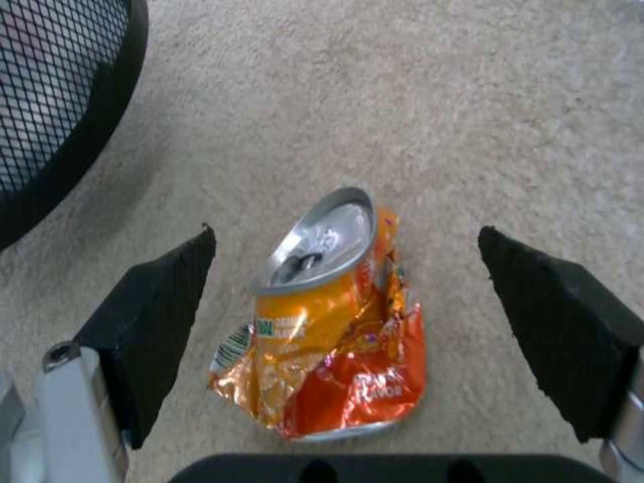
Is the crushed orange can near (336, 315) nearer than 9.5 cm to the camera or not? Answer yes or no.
no
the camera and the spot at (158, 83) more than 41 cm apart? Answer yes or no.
no
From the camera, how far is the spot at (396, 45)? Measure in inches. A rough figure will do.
~8 in
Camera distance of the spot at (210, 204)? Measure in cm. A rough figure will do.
~20 cm
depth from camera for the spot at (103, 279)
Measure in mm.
~201 mm
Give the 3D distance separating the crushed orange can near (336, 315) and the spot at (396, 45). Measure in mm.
~147 mm
